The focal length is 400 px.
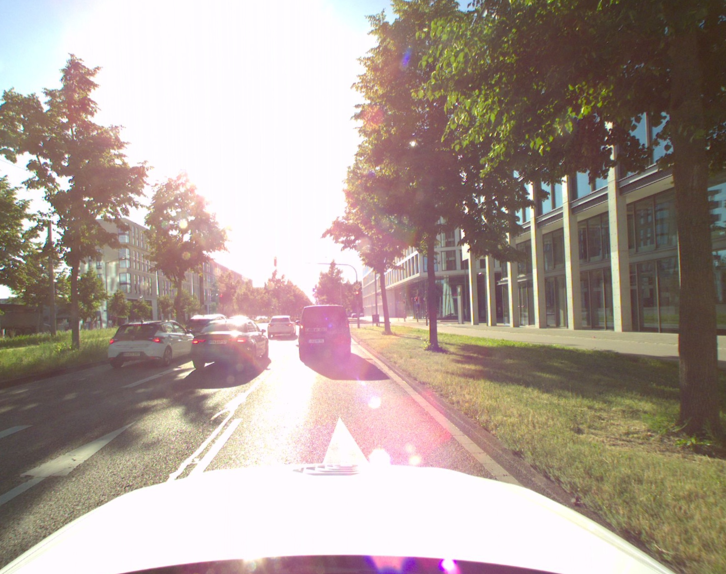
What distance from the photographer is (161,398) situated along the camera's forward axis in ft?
23.5

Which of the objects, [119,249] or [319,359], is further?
[119,249]

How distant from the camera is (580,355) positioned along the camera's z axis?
38.1 feet

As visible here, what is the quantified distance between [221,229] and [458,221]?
1485cm

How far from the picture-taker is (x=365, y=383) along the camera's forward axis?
28.0 ft

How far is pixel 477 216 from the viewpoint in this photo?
13756 millimetres

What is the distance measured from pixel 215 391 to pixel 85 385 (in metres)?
3.68

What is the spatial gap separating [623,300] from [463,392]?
17.8m

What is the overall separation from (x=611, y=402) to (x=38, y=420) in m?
8.68

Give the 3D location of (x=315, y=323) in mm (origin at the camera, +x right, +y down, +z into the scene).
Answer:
(-1595, 1180, 12852)

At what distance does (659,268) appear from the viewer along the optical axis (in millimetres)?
21380

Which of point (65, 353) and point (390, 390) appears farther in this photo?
point (65, 353)

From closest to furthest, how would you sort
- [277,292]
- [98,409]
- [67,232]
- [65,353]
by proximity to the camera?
1. [98,409]
2. [65,353]
3. [67,232]
4. [277,292]

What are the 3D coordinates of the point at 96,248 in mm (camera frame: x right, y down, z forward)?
(-9950, -1428, 14061)

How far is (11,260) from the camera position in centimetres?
2256

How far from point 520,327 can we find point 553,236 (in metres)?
6.86

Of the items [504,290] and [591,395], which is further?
[504,290]

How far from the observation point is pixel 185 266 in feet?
74.3

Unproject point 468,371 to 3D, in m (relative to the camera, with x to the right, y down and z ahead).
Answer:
(2.23, 1.83, 8.92)

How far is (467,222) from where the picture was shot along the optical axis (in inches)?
543

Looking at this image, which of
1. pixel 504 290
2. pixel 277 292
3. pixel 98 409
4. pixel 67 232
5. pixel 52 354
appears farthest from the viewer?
pixel 277 292

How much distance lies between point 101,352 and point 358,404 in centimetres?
1108

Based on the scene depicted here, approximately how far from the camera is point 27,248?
74.3 ft
